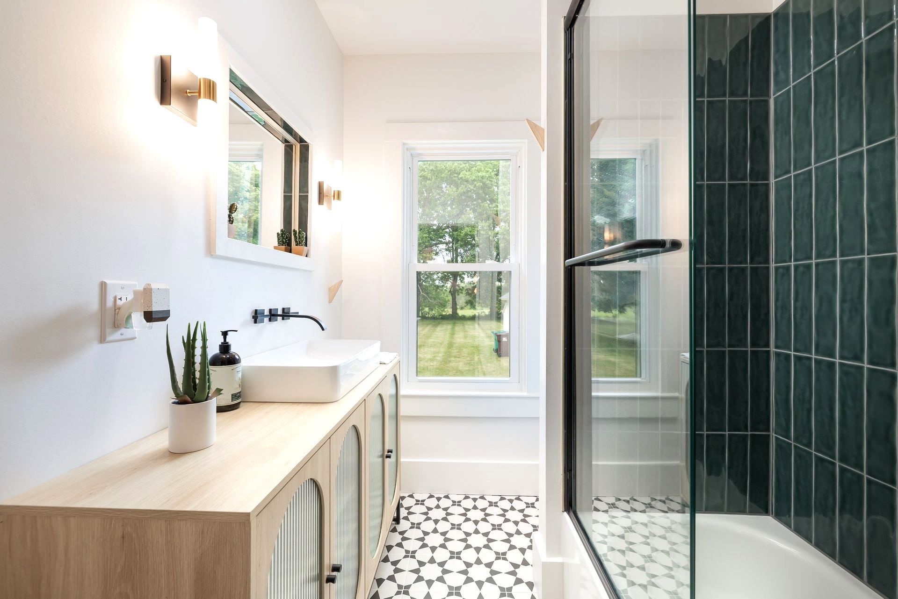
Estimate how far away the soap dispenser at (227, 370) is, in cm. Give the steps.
Edge pixels: (222, 330), (229, 411)
Physical size ≈ 22.3 cm
Size in the image = √((229 − 222)² + (411 − 330)²) = 81 px
Focal length ≈ 430 px
Distance = focal length × physical size ÷ size in the image = 430 × 22.3 ÷ 81 = 118.4 cm
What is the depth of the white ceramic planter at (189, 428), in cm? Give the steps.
Edge pixels: (193, 403), (192, 451)
Physical size ≈ 10.0 cm
Size in the image = √((193 − 192)² + (451 − 403)²) = 48 px
Distance = focal length × physical size ÷ size in the image = 430 × 10.0 ÷ 48 = 89.6 cm
